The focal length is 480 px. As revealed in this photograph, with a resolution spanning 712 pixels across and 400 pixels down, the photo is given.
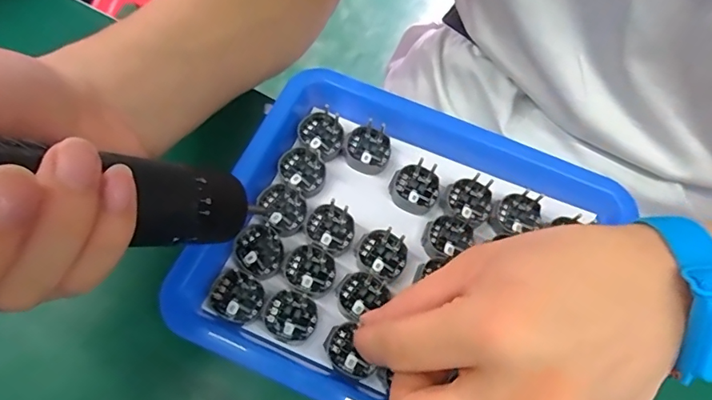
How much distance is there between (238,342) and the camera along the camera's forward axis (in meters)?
0.237

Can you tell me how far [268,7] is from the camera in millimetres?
298

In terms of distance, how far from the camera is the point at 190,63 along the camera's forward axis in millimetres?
242

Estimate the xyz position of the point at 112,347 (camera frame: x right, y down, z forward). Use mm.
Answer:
(-118, 71, 231)

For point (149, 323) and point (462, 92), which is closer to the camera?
point (149, 323)

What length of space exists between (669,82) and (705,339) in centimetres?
17.2

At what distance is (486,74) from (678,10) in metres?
0.139

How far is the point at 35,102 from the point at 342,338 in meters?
0.166

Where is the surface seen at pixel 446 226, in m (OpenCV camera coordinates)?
(0.051, 0.015, 0.270)

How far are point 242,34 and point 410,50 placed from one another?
211 mm

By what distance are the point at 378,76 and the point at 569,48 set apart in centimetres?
104.3

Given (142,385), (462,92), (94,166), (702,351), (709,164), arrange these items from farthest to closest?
(462,92) → (709,164) → (142,385) → (702,351) → (94,166)

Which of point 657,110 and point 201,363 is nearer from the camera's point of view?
point 201,363

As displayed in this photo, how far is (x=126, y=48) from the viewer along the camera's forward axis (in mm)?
217

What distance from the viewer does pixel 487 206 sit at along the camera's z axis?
0.278 m

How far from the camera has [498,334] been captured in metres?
0.155

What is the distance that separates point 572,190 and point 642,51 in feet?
0.285

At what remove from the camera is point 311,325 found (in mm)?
244

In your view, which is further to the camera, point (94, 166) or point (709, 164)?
point (709, 164)

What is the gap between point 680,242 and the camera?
18.7 cm

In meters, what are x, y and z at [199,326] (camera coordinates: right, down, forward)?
(-0.077, 0.062, 0.235)

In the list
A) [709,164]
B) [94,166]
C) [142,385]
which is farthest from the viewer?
[709,164]

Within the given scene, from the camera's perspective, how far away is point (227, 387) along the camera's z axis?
9.49 inches
